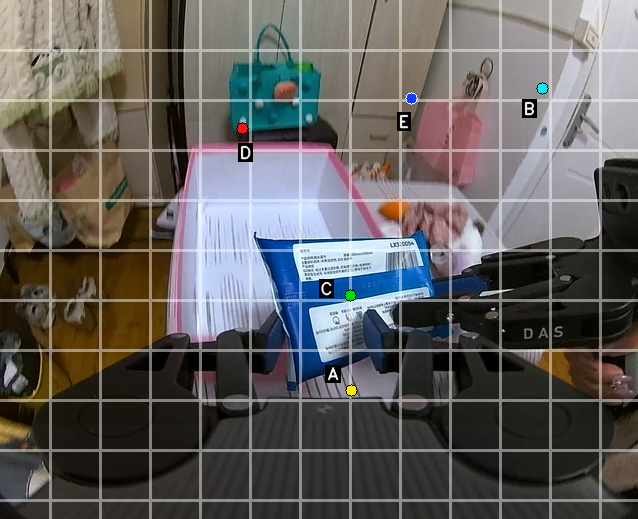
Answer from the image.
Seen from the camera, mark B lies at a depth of 635 millimeters.
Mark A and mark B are 983 millimeters apart.
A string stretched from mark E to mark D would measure 812 millimeters.
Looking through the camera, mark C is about 157 millimeters away.
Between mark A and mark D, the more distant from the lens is mark D.
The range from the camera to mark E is 1232 millimeters.
